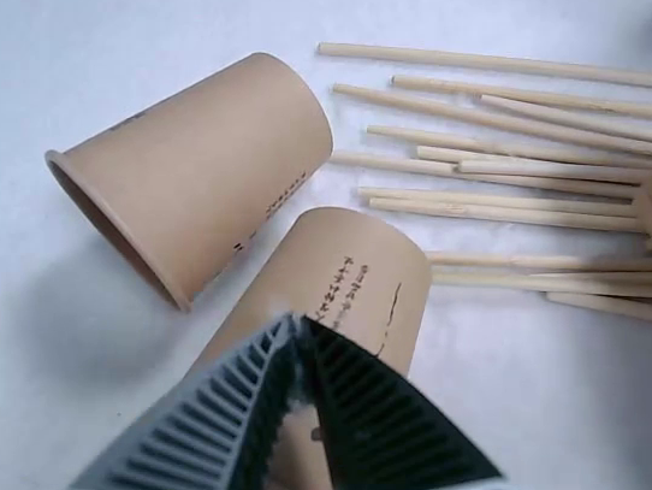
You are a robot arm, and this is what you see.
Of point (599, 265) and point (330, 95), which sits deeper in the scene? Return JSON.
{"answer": "point (330, 95)"}
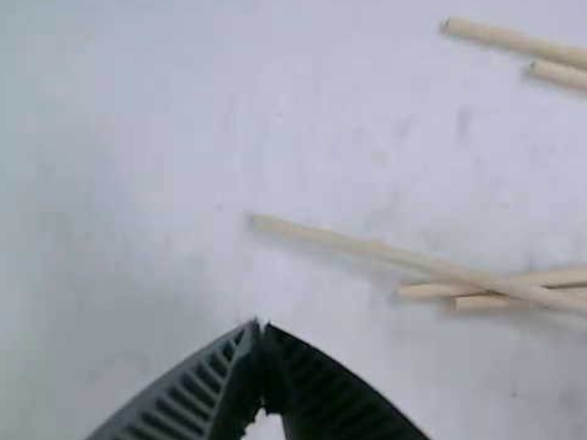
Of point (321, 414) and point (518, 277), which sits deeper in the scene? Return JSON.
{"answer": "point (518, 277)"}
